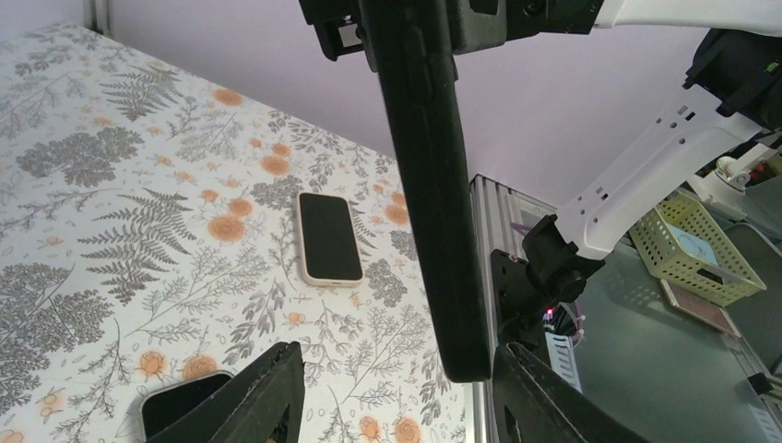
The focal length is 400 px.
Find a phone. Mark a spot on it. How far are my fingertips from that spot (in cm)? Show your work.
Where the fingertips would meet: at (400, 364), depth ≈ 9.5 cm
Phone: at (326, 233), depth ≈ 51.7 cm
Forward = object depth - fingertip depth = 51.7 - 9.5 = 42.2 cm
Right of the fingertips ≈ -8.7 cm
Down from the fingertips ≈ -1.8 cm
Straight-line distance = √(forward² + right² + down²) = √(42.2² + (-8.7)² + (-1.8)²) = 43.1 cm
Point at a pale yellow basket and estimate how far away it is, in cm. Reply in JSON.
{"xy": [726, 281], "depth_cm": 76.7}
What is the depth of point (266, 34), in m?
0.67
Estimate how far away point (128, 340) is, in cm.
34.7
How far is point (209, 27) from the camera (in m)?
0.67
